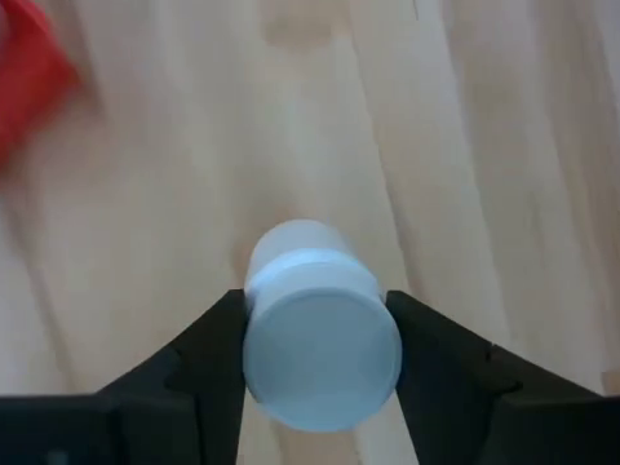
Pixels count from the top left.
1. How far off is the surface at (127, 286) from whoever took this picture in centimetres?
Seen from the camera, the surface at (127, 286) lies at a depth of 21.0 centimeters.
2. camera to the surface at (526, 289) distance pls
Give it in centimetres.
The camera sees the surface at (526, 289) at a depth of 22.7 centimeters.
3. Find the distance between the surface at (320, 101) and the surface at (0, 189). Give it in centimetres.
distance from the surface at (320, 101) to the surface at (0, 189) is roughly 16.9 centimeters
